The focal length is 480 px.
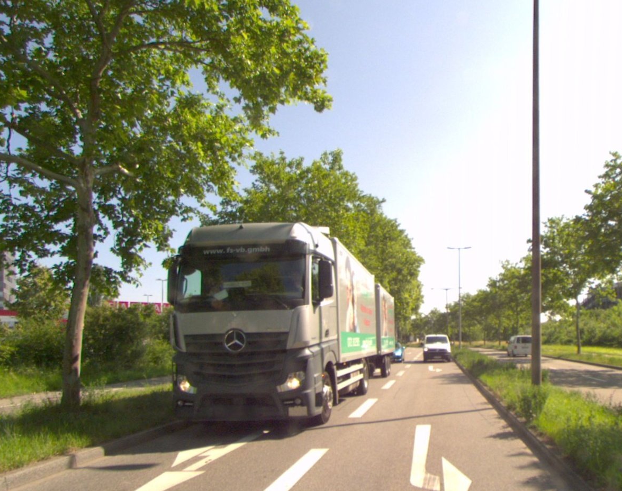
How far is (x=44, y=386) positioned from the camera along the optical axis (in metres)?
17.5

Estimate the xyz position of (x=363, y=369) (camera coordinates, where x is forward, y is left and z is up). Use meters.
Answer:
(13.12, -1.49, -3.42)

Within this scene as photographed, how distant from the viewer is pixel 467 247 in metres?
44.0

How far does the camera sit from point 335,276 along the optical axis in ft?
33.6

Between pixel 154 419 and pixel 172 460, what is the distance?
9.90 ft

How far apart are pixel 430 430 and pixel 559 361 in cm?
2631

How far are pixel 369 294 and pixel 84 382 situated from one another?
11.9 m

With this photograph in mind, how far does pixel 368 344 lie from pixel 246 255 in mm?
6635

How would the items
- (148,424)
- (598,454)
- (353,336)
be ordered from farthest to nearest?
1. (353,336)
2. (148,424)
3. (598,454)

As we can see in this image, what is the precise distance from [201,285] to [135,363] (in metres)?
17.0

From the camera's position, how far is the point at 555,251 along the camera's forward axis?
112ft

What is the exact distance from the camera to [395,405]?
1169 cm

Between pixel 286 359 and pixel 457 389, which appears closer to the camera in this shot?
pixel 286 359

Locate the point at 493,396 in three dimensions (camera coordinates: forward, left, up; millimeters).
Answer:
(11152, -4624, -3739)

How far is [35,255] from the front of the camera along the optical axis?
12934mm

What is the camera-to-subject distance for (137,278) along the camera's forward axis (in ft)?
40.1

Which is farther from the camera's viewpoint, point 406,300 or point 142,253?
point 406,300

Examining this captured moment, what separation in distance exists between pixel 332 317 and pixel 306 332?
1662 mm

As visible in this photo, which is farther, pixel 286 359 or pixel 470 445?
pixel 286 359

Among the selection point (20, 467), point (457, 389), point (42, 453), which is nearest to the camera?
point (20, 467)

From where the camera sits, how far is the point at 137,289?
12386 mm

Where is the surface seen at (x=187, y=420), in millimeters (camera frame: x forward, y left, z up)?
(8193, 1972, -2890)

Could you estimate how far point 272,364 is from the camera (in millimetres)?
7950
